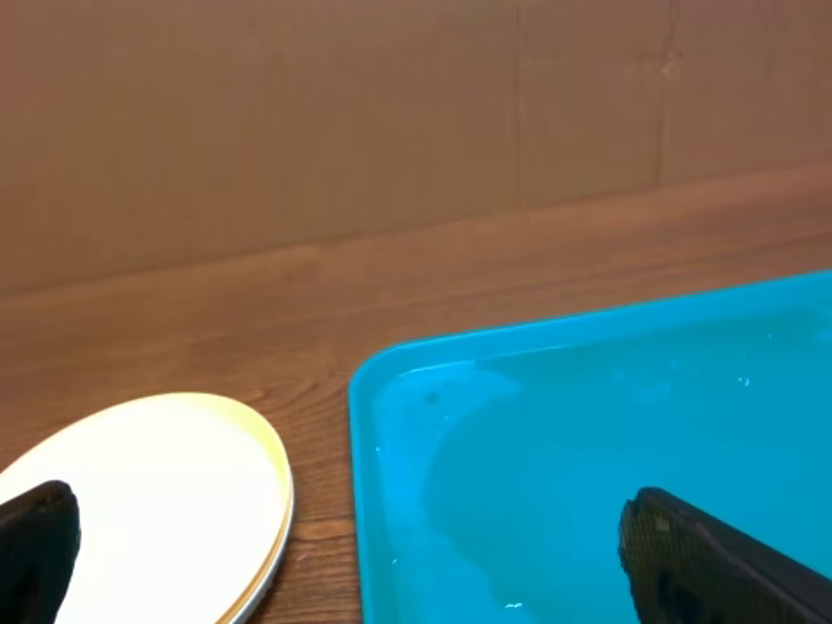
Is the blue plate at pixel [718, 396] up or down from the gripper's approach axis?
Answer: down
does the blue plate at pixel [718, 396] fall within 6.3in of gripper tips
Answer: no
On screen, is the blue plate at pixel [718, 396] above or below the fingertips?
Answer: above
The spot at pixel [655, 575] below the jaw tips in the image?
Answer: yes
